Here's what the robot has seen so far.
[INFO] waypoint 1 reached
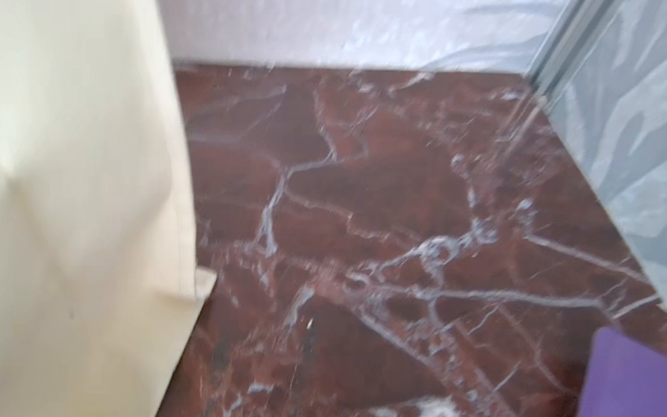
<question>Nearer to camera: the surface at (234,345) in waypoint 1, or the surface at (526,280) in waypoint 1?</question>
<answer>The surface at (234,345) in waypoint 1</answer>
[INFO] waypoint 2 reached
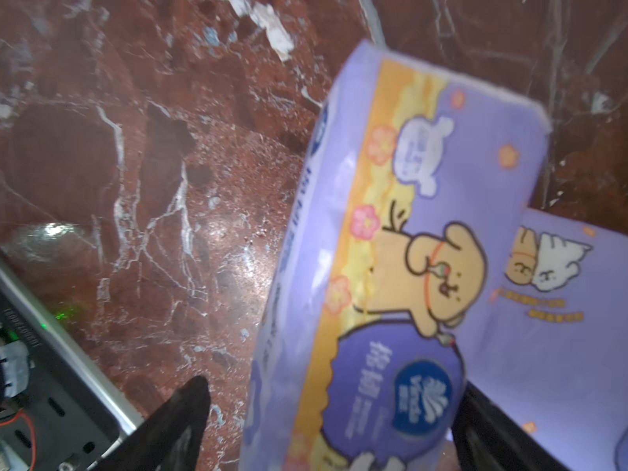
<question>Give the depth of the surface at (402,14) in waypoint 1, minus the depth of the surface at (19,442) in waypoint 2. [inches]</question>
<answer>9.4 inches</answer>
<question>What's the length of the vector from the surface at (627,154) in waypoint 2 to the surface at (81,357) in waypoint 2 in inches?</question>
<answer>14.4 inches</answer>
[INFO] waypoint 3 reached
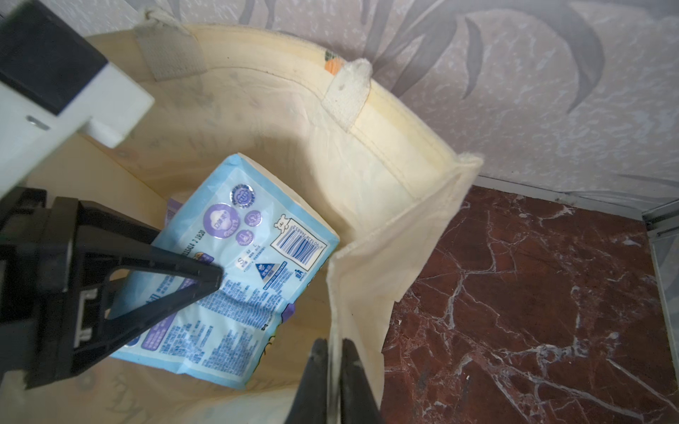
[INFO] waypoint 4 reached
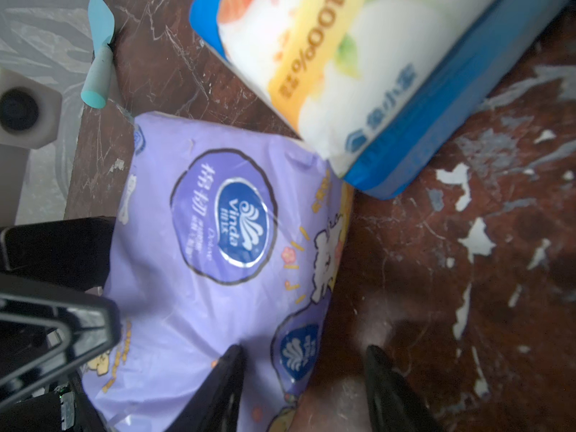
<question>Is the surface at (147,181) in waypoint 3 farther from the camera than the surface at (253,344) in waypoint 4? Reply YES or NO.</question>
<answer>YES</answer>
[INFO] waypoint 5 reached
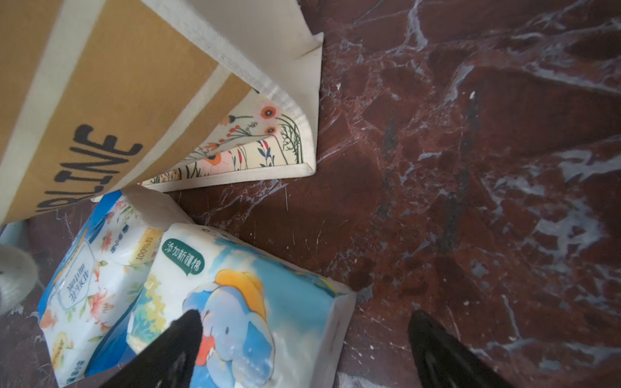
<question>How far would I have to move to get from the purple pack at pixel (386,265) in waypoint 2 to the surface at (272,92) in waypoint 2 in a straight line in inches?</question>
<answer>5.3 inches</answer>
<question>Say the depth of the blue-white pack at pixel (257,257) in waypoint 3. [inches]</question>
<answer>6.7 inches</answer>
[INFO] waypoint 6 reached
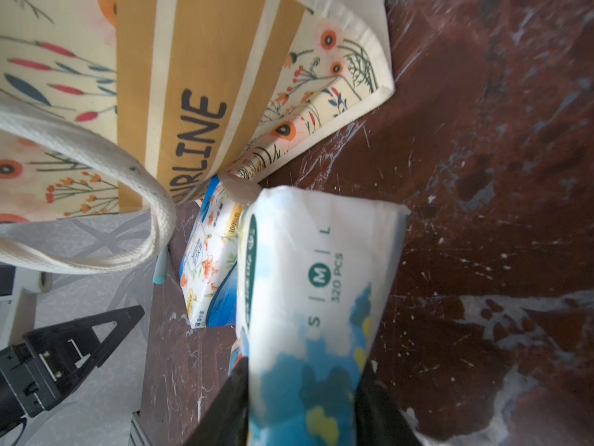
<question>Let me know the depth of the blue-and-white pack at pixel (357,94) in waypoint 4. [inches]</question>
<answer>2.0 inches</answer>
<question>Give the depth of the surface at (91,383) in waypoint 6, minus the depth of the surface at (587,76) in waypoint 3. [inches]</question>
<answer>14.8 inches</answer>
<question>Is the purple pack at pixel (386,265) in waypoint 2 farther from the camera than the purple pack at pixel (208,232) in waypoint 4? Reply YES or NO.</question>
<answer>NO</answer>
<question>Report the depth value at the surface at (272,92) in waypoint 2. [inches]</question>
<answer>6.2 inches</answer>
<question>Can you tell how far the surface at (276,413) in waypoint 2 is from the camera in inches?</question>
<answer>2.8 inches</answer>
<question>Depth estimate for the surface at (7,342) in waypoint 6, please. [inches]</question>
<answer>9.3 inches</answer>
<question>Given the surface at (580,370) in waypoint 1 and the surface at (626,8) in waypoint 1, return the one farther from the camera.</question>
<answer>The surface at (626,8) in waypoint 1</answer>
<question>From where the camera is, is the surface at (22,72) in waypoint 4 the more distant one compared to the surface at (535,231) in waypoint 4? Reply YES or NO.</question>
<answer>YES</answer>
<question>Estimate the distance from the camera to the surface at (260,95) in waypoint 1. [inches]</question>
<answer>14.9 inches</answer>
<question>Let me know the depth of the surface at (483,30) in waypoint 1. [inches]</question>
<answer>18.2 inches</answer>
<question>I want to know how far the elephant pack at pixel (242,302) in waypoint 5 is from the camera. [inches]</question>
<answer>4.8 inches</answer>
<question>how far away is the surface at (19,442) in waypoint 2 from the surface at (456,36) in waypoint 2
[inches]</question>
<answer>14.9 inches</answer>
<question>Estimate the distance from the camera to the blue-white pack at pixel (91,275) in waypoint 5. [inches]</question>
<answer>6.7 inches</answer>
